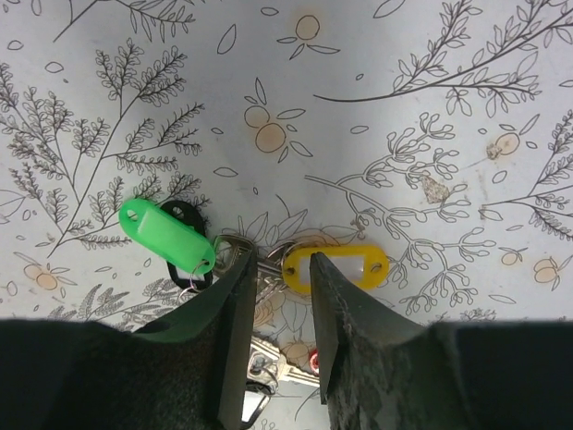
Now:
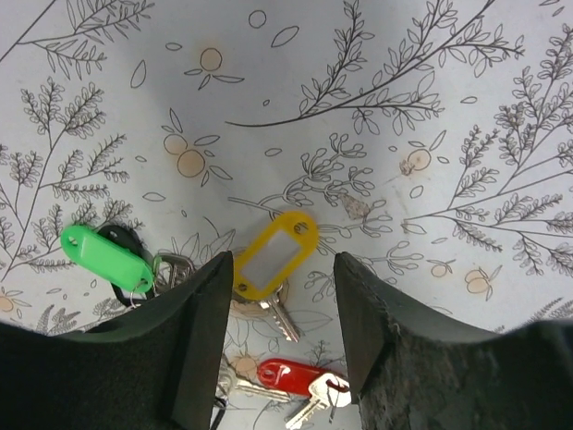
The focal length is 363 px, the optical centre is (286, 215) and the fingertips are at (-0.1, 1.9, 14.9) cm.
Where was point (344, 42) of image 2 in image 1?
[450, 16]
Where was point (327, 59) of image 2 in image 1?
[429, 34]
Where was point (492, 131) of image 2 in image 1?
out of view
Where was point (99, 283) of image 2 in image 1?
[153, 262]
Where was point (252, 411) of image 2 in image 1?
[297, 398]
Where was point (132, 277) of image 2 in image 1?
[193, 257]
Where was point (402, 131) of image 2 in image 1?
[495, 113]
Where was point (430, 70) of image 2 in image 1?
[533, 51]
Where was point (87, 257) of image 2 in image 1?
[145, 234]
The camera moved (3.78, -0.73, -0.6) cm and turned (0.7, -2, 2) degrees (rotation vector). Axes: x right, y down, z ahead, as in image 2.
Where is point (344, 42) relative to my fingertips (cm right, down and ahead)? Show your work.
Match in image 1: (450, 16)
Lens distortion: small
Without the rotation = (450, 16) rotated by (-0.7, 2, -2) degrees = (457, 13)
Parallax in x = 457 - 344 = 113 px
Pixels from centre = 457 - 286 = 171 px
Depth = (focal length * move right - pixels from centre * move ahead) / parallax = (363 * 3.78 - 171 * (-0.6)) / 113 = (1372.14 - (-102.6)) / 113 = 1474.74 / 113 = 13.1 cm
Right of the camera = (x - centre x) * depth / focal length = (344 - 286) * 13.1 / 363 = 2.1 cm
Down from the camera = (y - centre y) * depth / focal length = (42 - 215) * 13.1 / 363 = -6.2 cm
From the fingertips = (right, down, depth) - fingertips = (2.1, -6.2, 13.1) - (-0.1, 1.9, 14.9) = (2.2, -8.1, -1.8) cm
Between the fingers? no
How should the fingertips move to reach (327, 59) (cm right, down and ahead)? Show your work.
Match in image 1: (429, 34)
Lens distortion: small
Without the rotation = (429, 34) rotated by (-0.7, 2, -2) degrees = (436, 32)
Parallax in x = 436 - 327 = 109 px
Pixels from centre = 436 - 286 = 150 px
Depth = (focal length * move right - pixels from centre * move ahead) / parallax = (363 * 3.78 - 150 * (-0.6)) / 109 = (1372.14 - (-90)) / 109 = 1462.14 / 109 = 13.4 cm
Right of the camera = (x - centre x) * depth / focal length = (327 - 286) * 13.4 / 363 = 1.5 cm
Down from the camera = (y - centre y) * depth / focal length = (59 - 215) * 13.4 / 363 = -5.8 cm
From the fingertips = (right, down, depth) - fingertips = (1.5, -5.8, 13.4) - (-0.1, 1.9, 14.9) = (1.6, -7.7, -1.5) cm
Between the fingers? no
